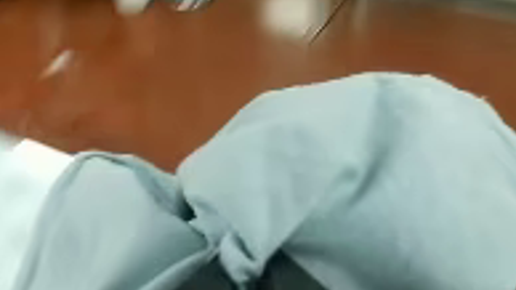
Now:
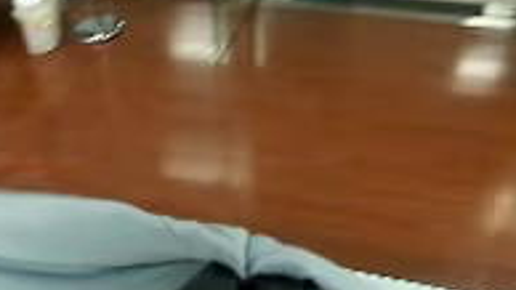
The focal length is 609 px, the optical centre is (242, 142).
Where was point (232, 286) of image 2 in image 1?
on the gripper
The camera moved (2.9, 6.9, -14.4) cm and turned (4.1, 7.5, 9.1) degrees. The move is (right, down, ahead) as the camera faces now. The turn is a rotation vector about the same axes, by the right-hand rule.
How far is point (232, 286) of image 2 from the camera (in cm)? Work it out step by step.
Match in image 1: it moves with the camera, so can't triangulate
Depth ~ 15.7 cm
